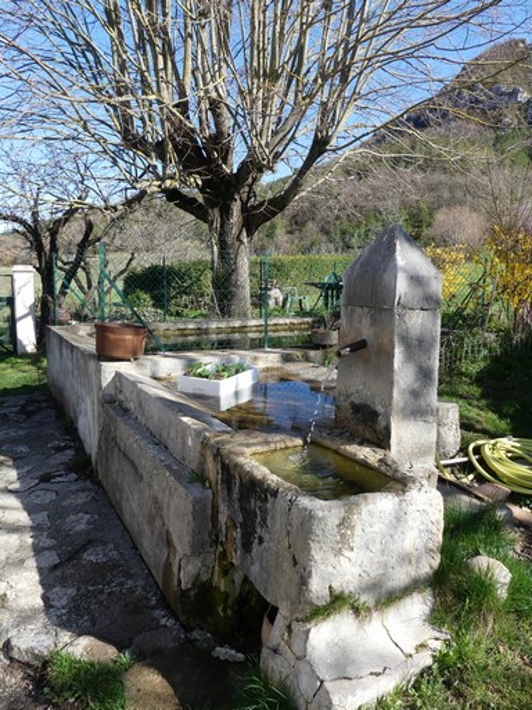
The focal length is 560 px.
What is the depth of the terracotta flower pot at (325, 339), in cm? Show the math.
Edge pixels: (310, 337), (338, 338)
True size ~ 34.2 cm
Size in pixels = sqrt((338 - 310)**2 + (338 - 337)**2) = 28 px
Distance = focal length * true size / size in pixels = 560 * 34.2 / 28 = 684.0 cm
